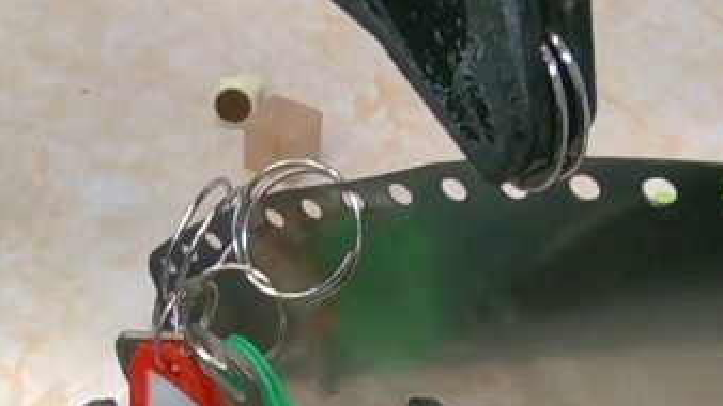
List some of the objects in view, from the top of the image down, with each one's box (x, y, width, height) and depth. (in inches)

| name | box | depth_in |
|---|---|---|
| metal key ring | [511, 32, 79, 160] | 4.2 |
| wooden block | [244, 94, 79, 79] | 18.2 |

